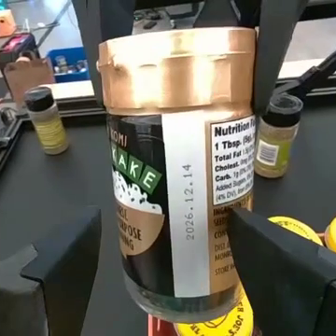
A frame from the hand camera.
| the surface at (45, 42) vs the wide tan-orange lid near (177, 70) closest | The wide tan-orange lid near (177, 70). |
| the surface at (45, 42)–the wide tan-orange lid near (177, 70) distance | 357.5 cm. |
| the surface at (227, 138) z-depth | 10.5 cm. |
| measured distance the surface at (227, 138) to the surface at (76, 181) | 37.3 cm. |
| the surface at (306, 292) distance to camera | 6.7 cm. |
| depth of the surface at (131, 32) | 14.0 cm. |
